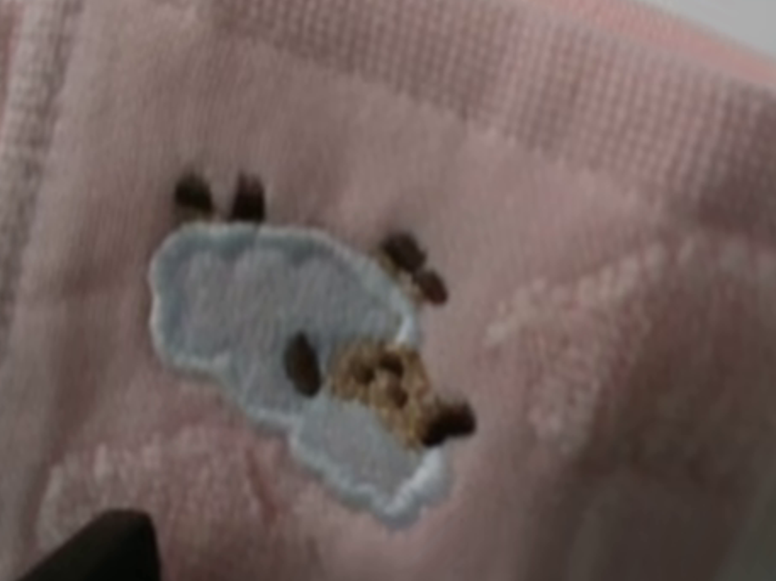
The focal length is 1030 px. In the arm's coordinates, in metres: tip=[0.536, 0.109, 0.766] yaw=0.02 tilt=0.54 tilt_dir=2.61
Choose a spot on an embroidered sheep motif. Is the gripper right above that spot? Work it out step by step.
Embroidered sheep motif: pixel (314, 364)
Spot straight below the gripper: (499, 526)
Offset right in the picture: about -0.022 m
Offset up in the picture: about 0.018 m
Picture right, in the arm's axes = (cos(yaw), sin(yaw)) = (cos(0.02), sin(0.02)) = (1.000, 0.020)
Picture up, in the arm's axes = (-sin(yaw), cos(yaw)) = (-0.020, 1.000)
Move = offset right * picture right + offset up * picture up = -0.022 * (1.000, 0.020) + 0.018 * (-0.020, 1.000) = (-0.022, 0.018) m
Target = tip + move = (0.536, 0.109) + (-0.022, 0.018) = (0.514, 0.127) m
Distance to move = sqrt((-0.022)^2 + 0.018^2) = 0.028 m
Lined up (within 0.02 m)? 0.028 >= 0.02, so no
